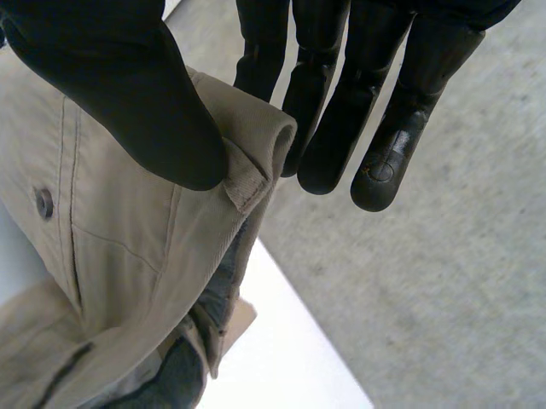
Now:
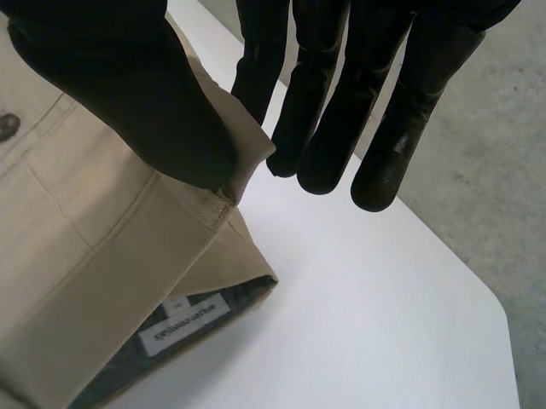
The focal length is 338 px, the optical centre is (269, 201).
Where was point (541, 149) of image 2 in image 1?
[459, 333]
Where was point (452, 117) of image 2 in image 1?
[389, 288]
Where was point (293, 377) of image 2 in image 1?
out of view
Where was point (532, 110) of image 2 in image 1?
[452, 297]
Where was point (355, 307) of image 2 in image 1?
out of view
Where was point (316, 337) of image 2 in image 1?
out of view
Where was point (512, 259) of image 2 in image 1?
out of view
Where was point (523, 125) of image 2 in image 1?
[445, 309]
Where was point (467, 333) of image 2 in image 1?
out of view
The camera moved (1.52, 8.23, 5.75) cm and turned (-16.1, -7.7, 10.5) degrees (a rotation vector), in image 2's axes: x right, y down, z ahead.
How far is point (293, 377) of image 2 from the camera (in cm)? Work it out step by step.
Same point in image 1: out of view, so can't triangulate
Depth: about 26.4 cm
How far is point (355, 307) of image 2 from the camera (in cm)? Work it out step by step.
Same point in image 1: out of view, so can't triangulate
Depth: about 36.0 cm
